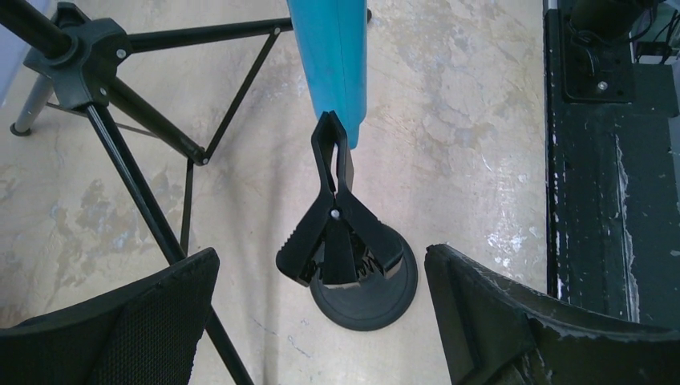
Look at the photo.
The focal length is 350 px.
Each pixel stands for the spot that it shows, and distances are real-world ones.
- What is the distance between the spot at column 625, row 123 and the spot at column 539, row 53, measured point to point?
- roughly 12 cm
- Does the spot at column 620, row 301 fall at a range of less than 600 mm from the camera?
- yep
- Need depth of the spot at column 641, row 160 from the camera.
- roughly 35 cm
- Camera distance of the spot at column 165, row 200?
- roughly 40 cm
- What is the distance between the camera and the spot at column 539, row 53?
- roughly 41 cm
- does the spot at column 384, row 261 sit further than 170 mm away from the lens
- nope
